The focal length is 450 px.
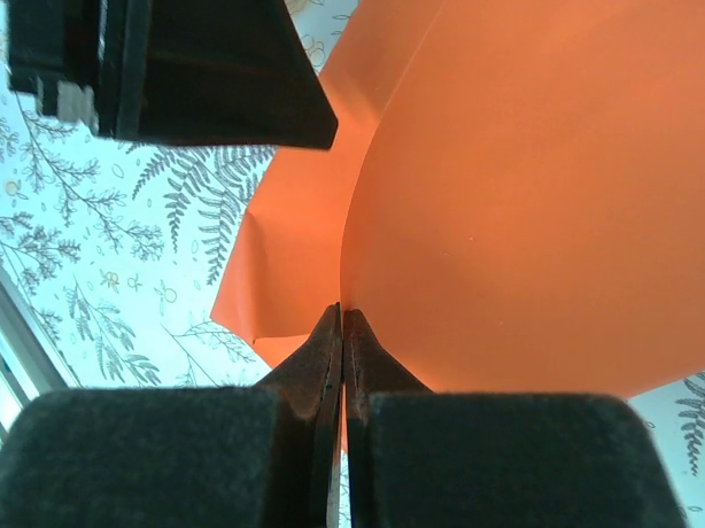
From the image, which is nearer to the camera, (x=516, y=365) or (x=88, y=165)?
(x=516, y=365)

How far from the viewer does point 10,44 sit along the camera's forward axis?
92 millimetres

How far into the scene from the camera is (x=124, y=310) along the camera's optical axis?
0.276 metres

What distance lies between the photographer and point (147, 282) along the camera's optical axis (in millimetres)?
271

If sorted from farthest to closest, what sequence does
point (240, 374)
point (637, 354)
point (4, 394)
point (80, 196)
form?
point (4, 394) > point (80, 196) > point (240, 374) > point (637, 354)

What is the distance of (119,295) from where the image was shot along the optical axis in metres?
0.276

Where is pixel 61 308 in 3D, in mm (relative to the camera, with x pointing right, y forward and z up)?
(-187, 287, -28)

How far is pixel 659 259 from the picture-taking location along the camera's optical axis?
0.659 ft

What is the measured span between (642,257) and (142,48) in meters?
0.210

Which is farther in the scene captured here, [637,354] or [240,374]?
[240,374]

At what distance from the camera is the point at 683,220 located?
0.196m

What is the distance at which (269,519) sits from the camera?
0.116 ft

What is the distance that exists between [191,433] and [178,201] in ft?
0.832

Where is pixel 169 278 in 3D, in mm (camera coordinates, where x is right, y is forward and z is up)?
(-109, 268, -9)

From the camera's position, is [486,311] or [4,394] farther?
[4,394]

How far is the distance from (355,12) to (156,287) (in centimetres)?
19.1

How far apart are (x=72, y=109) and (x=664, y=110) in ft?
0.721

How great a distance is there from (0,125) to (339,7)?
236 millimetres

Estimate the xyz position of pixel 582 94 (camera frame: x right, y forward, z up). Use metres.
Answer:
(0.104, 0.201, 0.076)

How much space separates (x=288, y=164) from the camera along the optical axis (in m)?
0.230

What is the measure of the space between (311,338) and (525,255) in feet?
0.453

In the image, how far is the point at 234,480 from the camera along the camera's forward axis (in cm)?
3.1

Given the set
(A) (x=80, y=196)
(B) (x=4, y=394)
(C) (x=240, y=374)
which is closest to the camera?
(C) (x=240, y=374)
